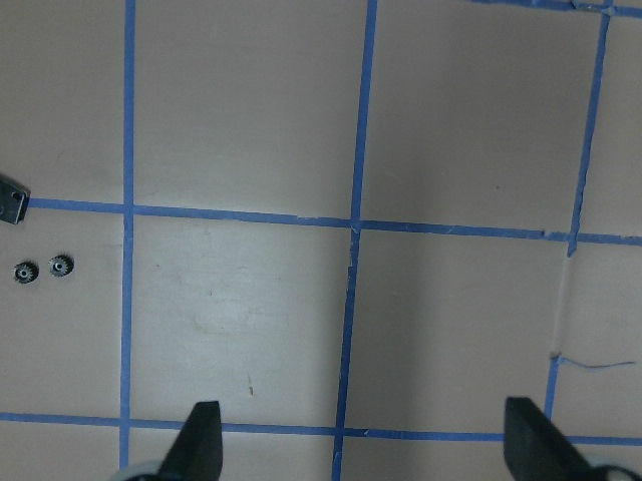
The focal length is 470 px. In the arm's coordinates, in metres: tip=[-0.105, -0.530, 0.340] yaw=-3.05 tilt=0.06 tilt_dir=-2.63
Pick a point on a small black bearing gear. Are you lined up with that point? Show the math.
Small black bearing gear: pixel (61, 266)
Where the gripper would land: (321, 266)
Offset right in the picture ≈ -0.274 m
Offset up in the picture ≈ 0.008 m
Picture right, in the arm's axes = (cos(yaw), sin(yaw)) = (cos(-3.05), sin(-3.05)) = (-0.996, -0.091)
Picture up, in the arm's axes = (-sin(yaw), cos(yaw)) = (0.091, -0.996)
Move = offset right × picture right + offset up × picture up = -0.274 × (-0.996, -0.091) + 0.008 × (0.091, -0.996) = (0.274, 0.017) m
Target = tip + move = (-0.105, -0.530) + (0.274, 0.017) = (0.169, -0.513) m
Length of the move = √(0.274² + 0.017²) = 0.275 m
Lined up (within 0.02 m)? 0.275 ≥ 0.02, so no
